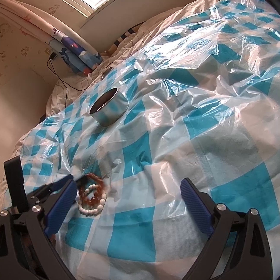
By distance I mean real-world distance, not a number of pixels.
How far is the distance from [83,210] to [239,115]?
253 millimetres

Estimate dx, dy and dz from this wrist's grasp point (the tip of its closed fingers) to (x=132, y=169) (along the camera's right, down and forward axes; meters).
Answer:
(-0.001, 0.000, 0.053)

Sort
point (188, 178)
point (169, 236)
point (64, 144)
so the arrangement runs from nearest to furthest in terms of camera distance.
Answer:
point (169, 236), point (188, 178), point (64, 144)

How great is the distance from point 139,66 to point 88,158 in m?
0.355

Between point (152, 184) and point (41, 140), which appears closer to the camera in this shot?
point (152, 184)

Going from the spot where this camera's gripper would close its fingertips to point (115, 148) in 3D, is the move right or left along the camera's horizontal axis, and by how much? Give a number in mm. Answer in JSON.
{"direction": "left", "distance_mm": 32}

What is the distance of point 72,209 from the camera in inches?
7.88

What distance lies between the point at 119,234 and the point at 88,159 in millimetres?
174

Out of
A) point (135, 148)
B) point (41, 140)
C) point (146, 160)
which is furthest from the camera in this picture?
point (41, 140)

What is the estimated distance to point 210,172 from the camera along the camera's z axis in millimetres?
103

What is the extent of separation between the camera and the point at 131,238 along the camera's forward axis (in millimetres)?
102

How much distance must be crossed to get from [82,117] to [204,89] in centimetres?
37.9

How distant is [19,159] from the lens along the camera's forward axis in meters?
0.122

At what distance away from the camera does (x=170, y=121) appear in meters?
0.193

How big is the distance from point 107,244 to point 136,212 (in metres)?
0.053

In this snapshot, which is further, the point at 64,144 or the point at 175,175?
the point at 64,144

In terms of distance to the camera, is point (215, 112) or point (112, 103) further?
point (112, 103)

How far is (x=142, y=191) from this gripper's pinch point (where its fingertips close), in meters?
0.023

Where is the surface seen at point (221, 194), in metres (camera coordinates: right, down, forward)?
(0.067, 0.043, 0.087)

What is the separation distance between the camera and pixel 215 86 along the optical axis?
0.559 ft

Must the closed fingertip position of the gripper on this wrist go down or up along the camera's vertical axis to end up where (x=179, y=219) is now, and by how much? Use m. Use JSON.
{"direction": "down", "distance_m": 0.022}

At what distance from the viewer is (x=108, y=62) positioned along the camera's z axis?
30.58 inches

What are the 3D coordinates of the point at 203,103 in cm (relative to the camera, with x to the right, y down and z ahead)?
(8.8, -5.0, 16.4)

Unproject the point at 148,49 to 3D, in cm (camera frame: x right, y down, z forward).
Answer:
(4.0, -35.5, 43.0)

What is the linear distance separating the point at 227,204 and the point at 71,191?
0.415 feet

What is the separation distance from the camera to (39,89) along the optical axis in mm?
932

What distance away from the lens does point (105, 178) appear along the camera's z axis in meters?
0.208
